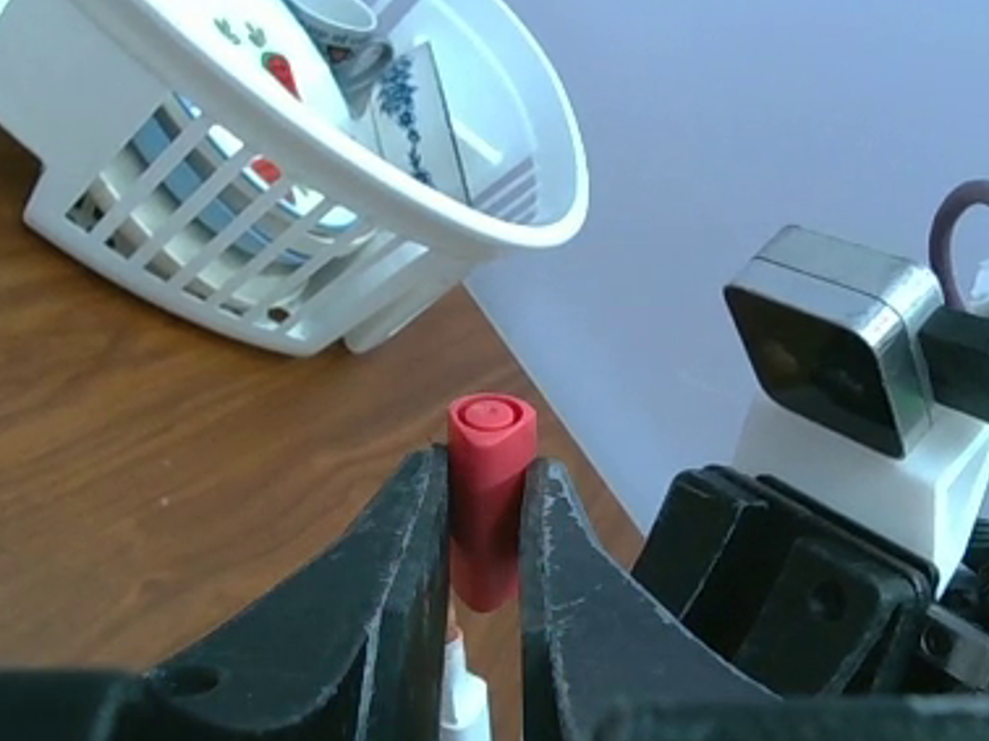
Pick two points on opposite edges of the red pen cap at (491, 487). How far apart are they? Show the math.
Physical size ~ 3.0 cm
Endpoints: (491, 394), (491, 608)
Apparent size = 608 - 394 = 214 px
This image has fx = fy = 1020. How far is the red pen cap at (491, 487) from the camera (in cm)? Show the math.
Depth = focal length * physical size / apparent size = 1020 * 3.0 / 214 = 14.3 cm
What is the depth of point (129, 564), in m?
0.426
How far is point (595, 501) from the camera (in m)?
0.759
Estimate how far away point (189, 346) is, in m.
0.529
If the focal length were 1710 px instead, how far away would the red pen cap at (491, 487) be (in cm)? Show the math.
Depth = focal length * physical size / apparent size = 1710 * 3.0 / 214 = 24.0 cm
